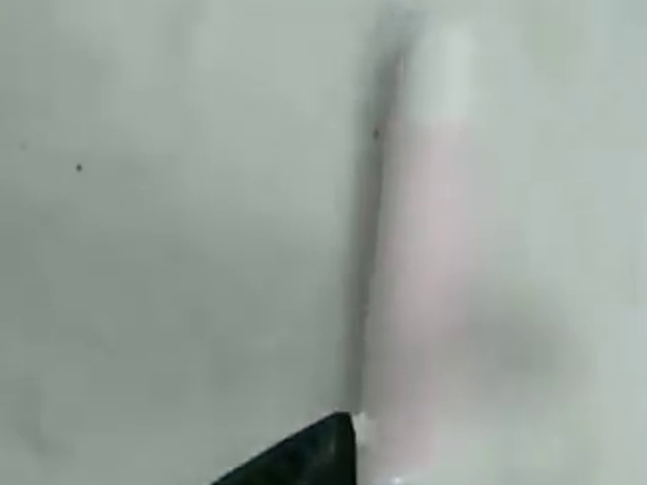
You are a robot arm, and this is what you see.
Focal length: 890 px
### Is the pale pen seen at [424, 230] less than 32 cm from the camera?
Yes.

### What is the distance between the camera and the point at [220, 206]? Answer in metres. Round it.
0.15

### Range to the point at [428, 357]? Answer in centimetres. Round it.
15

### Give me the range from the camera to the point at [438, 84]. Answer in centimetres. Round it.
14

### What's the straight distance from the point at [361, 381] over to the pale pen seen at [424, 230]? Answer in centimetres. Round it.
3

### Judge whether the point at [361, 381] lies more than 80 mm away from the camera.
Yes.

